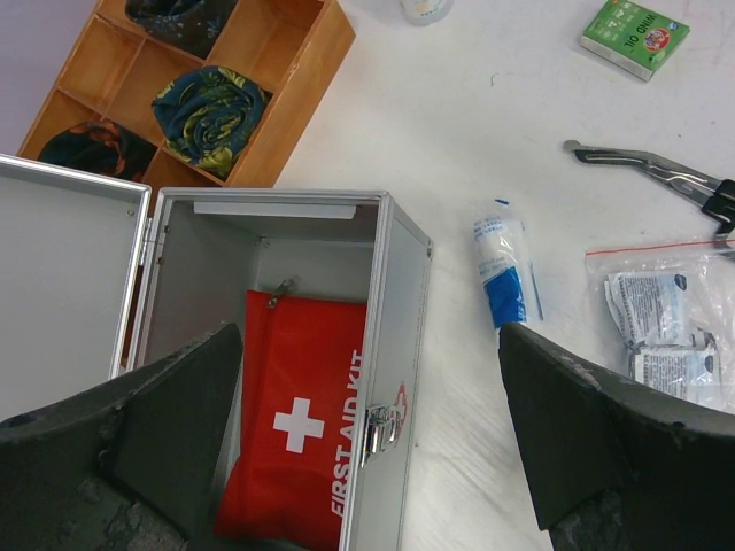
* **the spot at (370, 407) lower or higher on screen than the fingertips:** Lower.
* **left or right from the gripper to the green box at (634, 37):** Right.
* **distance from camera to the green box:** 29.9 centimeters.
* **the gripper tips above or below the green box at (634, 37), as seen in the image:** Below.
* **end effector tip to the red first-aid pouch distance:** 21.4 centimeters.
